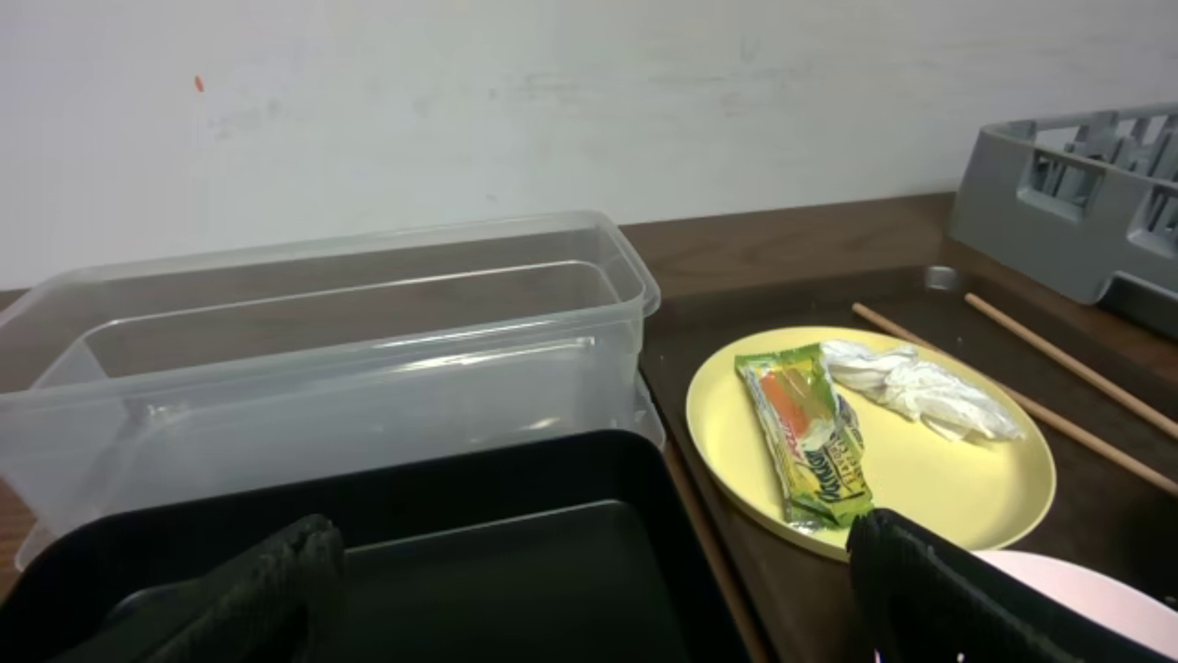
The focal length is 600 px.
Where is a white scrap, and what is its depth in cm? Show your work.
Location: (902, 380)
Edges: (909, 416), (934, 365)
Span in the image = sqrt((934 - 909)^2 + (416 - 365)^2) = 57 px
True span: about 3.3 cm
Depth = focal length * true span / span in the image = 600 * 3.3 / 57 = 34.7 cm
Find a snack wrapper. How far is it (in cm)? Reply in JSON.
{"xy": [803, 413], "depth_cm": 34.8}
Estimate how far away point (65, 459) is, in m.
0.252
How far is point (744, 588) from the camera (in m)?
0.262
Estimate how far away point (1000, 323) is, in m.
0.430
